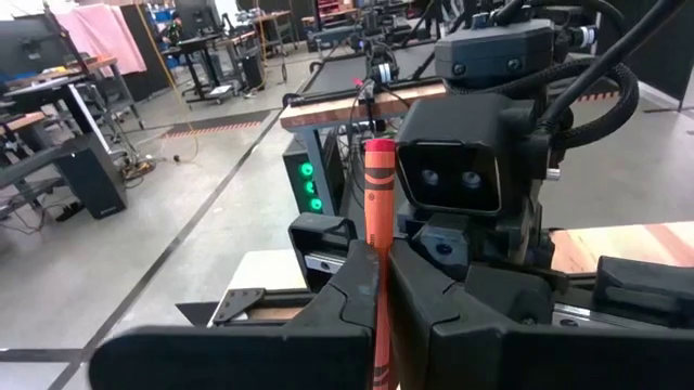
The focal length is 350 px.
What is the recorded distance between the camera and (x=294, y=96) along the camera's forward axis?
151.0cm

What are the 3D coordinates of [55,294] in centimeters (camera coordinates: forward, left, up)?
(207.9, 175.6, -57.8)

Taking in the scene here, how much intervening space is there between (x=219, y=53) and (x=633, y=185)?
560.6 cm

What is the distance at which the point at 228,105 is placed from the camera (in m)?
5.170

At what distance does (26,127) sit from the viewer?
2.622m

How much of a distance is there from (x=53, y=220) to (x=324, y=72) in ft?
9.135

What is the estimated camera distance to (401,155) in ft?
0.478

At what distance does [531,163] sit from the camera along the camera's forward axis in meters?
0.139

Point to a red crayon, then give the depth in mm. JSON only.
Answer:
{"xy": [378, 222], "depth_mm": 99}

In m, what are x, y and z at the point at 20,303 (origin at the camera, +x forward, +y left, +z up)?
(2.057, 1.946, -0.629)

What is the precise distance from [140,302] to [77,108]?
8.656ft

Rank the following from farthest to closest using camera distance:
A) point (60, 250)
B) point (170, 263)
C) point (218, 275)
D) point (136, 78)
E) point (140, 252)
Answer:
point (136, 78) → point (60, 250) → point (140, 252) → point (170, 263) → point (218, 275)

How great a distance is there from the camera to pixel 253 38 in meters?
5.703

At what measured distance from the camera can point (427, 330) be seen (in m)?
0.062

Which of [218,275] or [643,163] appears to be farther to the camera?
[643,163]

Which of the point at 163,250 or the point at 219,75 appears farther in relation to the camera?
the point at 219,75

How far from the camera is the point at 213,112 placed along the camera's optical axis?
505.3 centimetres

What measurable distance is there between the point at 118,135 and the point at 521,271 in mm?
4516
